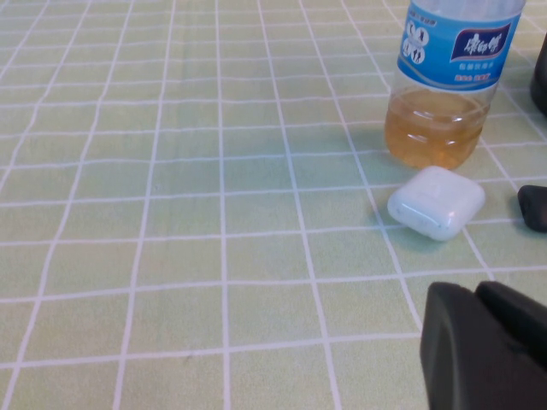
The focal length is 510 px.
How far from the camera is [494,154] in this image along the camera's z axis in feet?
1.17

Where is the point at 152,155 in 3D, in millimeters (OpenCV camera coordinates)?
(-81, -39, 358)

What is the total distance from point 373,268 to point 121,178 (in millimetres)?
173

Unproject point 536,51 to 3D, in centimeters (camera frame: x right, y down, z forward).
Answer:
(24.6, -14.8, 48.0)

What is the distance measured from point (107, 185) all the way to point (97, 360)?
0.13m

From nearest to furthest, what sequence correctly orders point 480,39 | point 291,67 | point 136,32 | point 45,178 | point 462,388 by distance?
point 462,388 → point 480,39 → point 45,178 → point 291,67 → point 136,32

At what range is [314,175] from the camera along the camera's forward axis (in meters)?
0.34

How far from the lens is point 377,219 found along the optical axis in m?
0.31

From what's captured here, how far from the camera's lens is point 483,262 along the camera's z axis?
0.28 m

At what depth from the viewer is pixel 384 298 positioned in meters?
0.26

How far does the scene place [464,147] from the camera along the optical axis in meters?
0.33

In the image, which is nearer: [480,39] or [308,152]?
[480,39]

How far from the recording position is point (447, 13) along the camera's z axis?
279mm

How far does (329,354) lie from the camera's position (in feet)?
0.78

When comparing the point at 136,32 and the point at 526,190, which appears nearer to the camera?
the point at 526,190

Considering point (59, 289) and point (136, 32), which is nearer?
point (59, 289)

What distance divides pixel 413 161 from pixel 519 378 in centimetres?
28.0

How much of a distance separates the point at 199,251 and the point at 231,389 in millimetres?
86

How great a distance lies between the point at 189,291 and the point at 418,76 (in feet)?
0.60

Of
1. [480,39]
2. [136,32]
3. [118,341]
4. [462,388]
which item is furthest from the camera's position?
[136,32]

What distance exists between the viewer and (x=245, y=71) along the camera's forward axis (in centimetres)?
45.2

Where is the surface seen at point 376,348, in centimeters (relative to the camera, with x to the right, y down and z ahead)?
(5.0, 6.4, 24.2)

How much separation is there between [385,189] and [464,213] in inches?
2.20
